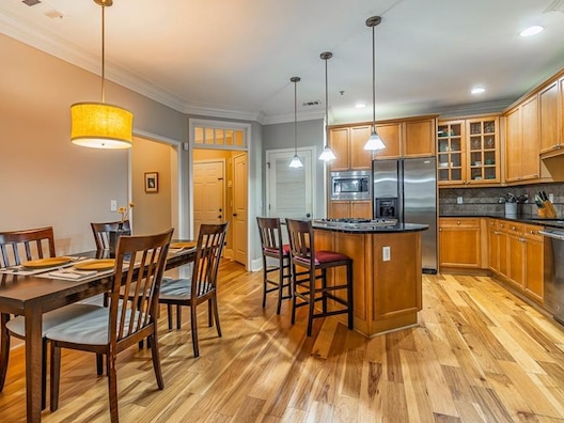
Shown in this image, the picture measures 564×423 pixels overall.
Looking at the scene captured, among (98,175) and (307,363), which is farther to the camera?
(98,175)

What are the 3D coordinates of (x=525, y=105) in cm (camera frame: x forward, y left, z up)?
(421, -306, 135)

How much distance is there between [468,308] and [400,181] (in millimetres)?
2131

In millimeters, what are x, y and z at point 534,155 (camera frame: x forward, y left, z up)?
(4037, -3037, 681)

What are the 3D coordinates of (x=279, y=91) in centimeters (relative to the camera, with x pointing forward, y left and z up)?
(426, 5, 164)

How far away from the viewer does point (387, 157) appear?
16.7 ft

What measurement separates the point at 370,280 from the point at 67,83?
3.33m

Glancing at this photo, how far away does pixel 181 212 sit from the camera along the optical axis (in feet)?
14.6

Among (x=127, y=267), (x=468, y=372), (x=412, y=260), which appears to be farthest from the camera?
(x=412, y=260)

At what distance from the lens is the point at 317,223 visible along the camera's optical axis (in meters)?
3.37

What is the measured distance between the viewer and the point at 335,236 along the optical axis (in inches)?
124

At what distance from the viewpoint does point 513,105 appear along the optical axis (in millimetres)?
4543

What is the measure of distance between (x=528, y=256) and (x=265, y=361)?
317cm

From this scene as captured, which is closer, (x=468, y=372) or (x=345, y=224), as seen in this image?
(x=468, y=372)

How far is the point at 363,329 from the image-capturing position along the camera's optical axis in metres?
2.82

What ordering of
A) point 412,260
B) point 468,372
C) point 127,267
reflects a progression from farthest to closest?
point 412,260, point 468,372, point 127,267

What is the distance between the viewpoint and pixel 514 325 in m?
3.07

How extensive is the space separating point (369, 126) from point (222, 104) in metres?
2.36

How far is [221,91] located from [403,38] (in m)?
2.26

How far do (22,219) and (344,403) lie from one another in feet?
9.18

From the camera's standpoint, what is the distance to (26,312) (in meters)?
1.29

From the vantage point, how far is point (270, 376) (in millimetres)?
2109

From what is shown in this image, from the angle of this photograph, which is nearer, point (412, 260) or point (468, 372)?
point (468, 372)
